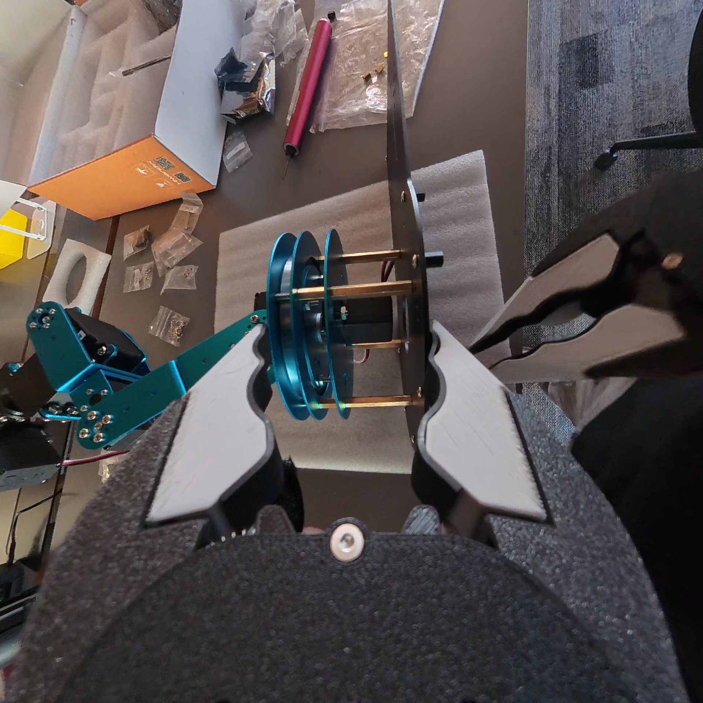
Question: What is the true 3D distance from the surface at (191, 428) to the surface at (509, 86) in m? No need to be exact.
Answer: 0.37

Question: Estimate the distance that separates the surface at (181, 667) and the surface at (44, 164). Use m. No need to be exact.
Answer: 0.68

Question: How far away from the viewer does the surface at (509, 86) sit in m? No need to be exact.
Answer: 0.27

